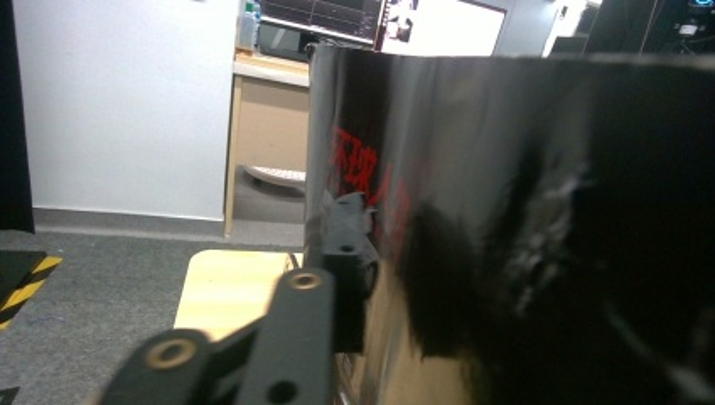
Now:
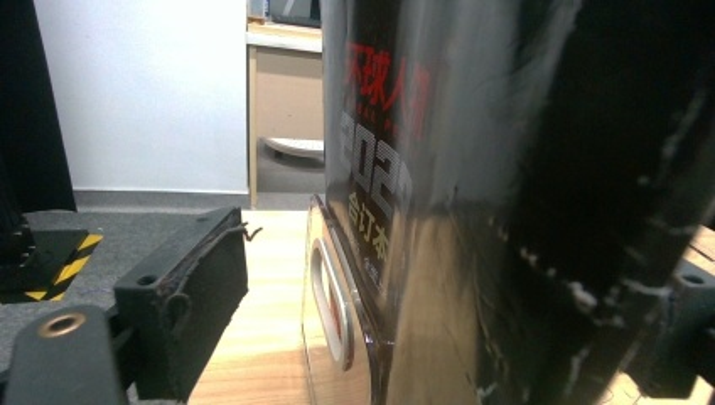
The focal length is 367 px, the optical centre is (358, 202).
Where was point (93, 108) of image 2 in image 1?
[66, 125]
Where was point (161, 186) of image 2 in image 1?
[131, 208]
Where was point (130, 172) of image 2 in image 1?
[100, 193]
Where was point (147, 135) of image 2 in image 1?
[122, 156]
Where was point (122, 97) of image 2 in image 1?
[99, 116]
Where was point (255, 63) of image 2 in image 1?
[240, 92]
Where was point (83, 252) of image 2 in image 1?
[38, 275]
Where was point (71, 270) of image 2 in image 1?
[22, 295]
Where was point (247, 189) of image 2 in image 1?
[222, 217]
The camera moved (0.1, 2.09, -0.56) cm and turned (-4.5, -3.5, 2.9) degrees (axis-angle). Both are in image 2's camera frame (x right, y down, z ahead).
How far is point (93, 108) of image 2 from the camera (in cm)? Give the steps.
In image 1: (66, 125)
Lens distortion: small
With the camera's turn undone = (66, 125) rotated by (4.5, 3.5, -2.9) degrees = (92, 113)
Parallax in y = 113 - 108 = 5 px, too small to triangulate
Depth ≈ 133.0 cm
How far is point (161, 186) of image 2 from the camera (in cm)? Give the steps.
In image 1: (131, 208)
Lens distortion: small
With the camera's turn undone = (131, 208) rotated by (4.5, 3.5, -2.9) degrees = (161, 190)
Parallax in y = 190 - 186 = 4 px, too small to triangulate
Depth ≈ 152.6 cm
